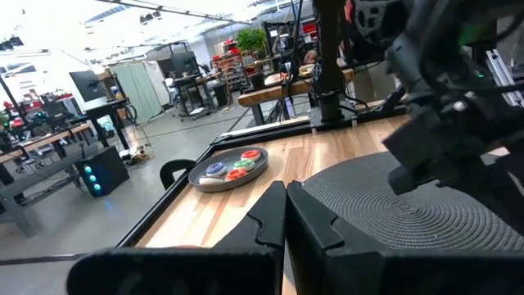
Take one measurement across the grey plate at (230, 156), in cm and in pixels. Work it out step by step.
Actual size ≈ 19.1 cm
Opposite edges: (192, 183), (268, 156)
Size in pixels = sqrt((268 - 192)^2 + (183 - 156)^2) = 81 px
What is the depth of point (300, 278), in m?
0.080
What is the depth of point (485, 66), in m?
0.638
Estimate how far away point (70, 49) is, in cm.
461.9
